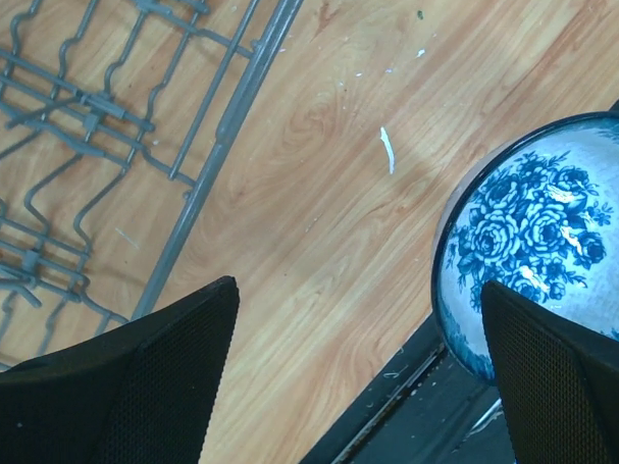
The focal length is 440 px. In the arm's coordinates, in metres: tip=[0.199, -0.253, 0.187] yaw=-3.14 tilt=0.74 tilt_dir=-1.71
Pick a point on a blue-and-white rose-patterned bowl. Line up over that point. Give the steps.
Blue-and-white rose-patterned bowl: pixel (578, 222)
Where the gripper would land: (329, 218)
Offset right in the picture ≈ 0.103 m
Offset up in the picture ≈ 0.016 m
Picture right, in the arm's axes = (cos(yaw), sin(yaw)) = (cos(-3.14), sin(-3.14)) = (-1.000, -0.002)
Picture up, in the arm's axes = (-sin(yaw), cos(yaw)) = (0.002, -1.000)
Move = offset right · picture right + offset up · picture up = 0.103 · (-1.000, -0.002) + 0.016 · (0.002, -1.000) = (-0.103, -0.016) m
Goal = tip + move = (0.199, -0.253) + (-0.103, -0.016) = (0.096, -0.269) m
Distance to move = √((-0.103)² + (-0.016)²) = 0.104 m
Lined up to begin with (within 0.02 m)? 0.104 ≥ 0.02, so no
